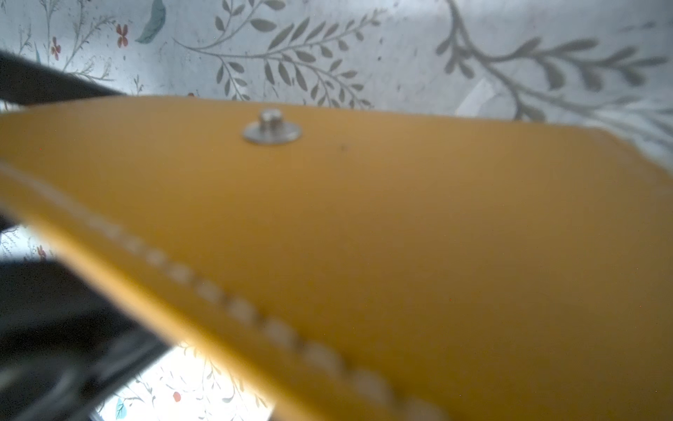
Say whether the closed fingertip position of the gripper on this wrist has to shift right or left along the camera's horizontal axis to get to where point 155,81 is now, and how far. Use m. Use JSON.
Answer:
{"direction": "left", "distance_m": 0.090}

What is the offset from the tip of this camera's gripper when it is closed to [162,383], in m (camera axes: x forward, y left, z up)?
(0.073, 0.114, -0.068)

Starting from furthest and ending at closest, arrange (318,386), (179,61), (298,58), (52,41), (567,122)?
(52,41)
(179,61)
(298,58)
(567,122)
(318,386)

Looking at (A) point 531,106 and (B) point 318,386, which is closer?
(B) point 318,386

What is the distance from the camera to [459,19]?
0.068 m

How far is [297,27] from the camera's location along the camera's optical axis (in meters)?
0.088

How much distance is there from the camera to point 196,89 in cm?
11.4

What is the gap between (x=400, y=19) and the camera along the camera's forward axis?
7.4 centimetres

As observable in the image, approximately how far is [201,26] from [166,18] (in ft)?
0.083

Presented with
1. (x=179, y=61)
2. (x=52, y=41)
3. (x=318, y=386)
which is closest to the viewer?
(x=318, y=386)

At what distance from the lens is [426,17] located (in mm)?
71

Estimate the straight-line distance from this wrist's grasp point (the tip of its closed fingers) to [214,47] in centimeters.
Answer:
12.8

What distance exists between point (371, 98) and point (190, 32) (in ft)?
0.310

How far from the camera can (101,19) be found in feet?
0.455

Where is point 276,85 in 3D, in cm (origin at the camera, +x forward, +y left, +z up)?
(9.6, 2.0, 4.6)

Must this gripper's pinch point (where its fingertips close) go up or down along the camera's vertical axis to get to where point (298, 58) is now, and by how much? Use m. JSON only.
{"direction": "up", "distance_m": 0.103}

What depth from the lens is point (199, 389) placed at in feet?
0.486

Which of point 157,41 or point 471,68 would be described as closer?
point 471,68

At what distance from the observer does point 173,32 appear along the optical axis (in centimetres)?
11.6

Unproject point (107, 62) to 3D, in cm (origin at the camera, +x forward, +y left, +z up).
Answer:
(14.2, 13.1, 8.1)

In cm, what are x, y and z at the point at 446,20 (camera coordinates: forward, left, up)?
(6.9, -3.6, 5.1)

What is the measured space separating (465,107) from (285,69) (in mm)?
66

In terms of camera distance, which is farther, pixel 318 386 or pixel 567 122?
pixel 567 122

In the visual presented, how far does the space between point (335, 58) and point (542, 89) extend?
6.2 cm

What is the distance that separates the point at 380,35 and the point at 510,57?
1.48 inches

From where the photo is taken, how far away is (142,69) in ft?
0.424
